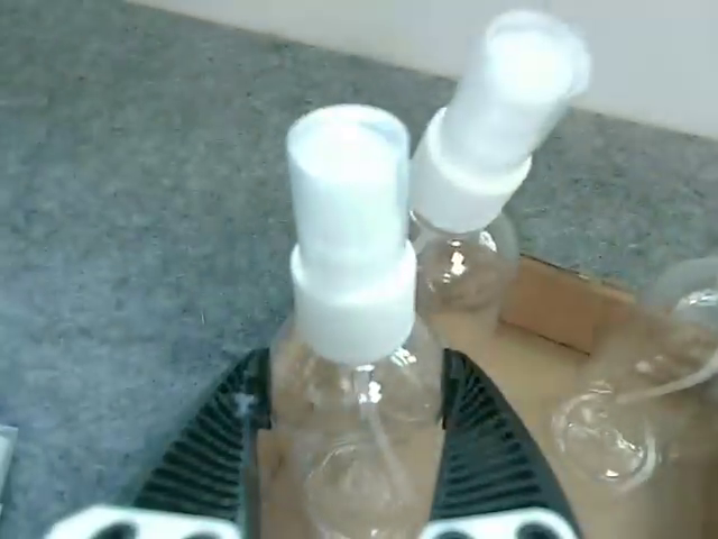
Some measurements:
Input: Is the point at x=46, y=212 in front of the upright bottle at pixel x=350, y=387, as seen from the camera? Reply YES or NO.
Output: NO
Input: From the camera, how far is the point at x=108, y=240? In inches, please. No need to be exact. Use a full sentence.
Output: Seen from the camera, the point at x=108, y=240 lies at a depth of 9 inches.
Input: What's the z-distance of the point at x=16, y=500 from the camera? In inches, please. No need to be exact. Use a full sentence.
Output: The point at x=16, y=500 lies at roughly 7 inches from the camera.
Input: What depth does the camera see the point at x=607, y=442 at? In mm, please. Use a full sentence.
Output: In this image, the depth of the point at x=607, y=442 is roughly 190 millimetres.
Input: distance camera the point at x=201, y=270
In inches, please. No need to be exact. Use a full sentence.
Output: The point at x=201, y=270 sits 9 inches from the camera.
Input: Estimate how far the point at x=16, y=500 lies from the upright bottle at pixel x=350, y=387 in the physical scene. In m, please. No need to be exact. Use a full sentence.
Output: The upright bottle at pixel x=350, y=387 and the point at x=16, y=500 are 0.15 metres apart.
